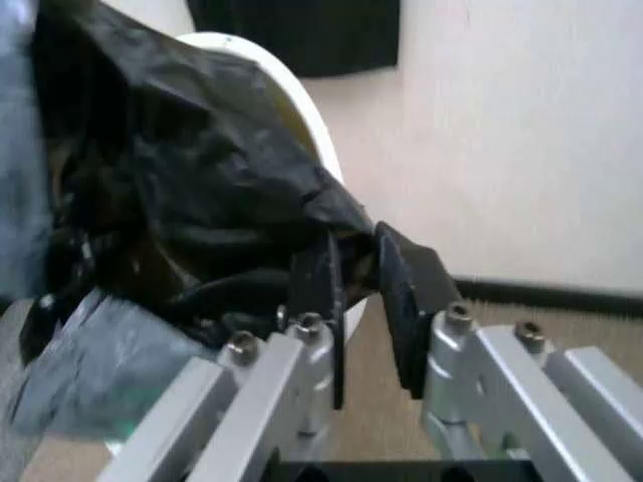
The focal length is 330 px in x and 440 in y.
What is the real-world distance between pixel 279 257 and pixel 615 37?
509mm

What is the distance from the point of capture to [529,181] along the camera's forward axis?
53.2cm

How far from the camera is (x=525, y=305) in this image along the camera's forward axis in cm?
67.9

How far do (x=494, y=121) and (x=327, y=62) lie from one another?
26.3 cm

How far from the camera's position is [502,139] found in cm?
50.3

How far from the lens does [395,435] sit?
0.586 metres

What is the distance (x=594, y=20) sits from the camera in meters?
0.395

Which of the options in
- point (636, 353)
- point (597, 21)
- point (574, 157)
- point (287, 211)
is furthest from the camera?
point (636, 353)

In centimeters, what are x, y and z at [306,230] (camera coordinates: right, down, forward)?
(-0.4, -0.4, 13.2)

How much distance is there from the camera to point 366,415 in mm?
613

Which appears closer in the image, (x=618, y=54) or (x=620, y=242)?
(x=618, y=54)

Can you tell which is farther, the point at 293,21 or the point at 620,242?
the point at 620,242

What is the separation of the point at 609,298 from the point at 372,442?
51.2 cm

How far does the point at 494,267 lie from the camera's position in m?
0.655

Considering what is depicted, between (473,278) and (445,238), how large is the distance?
10.6cm

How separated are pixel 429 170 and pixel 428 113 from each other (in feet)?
0.267

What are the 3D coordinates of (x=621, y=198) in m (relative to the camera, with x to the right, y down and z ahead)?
(0.490, -0.054, 0.514)

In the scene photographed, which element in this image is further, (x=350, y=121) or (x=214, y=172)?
(x=350, y=121)

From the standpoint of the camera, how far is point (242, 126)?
13.6cm

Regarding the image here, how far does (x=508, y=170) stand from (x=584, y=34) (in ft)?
0.544

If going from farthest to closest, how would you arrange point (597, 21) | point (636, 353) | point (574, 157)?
point (636, 353) → point (574, 157) → point (597, 21)

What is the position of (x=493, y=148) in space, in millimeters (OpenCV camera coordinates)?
(283, -114, 515)

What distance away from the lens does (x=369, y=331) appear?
0.703 metres
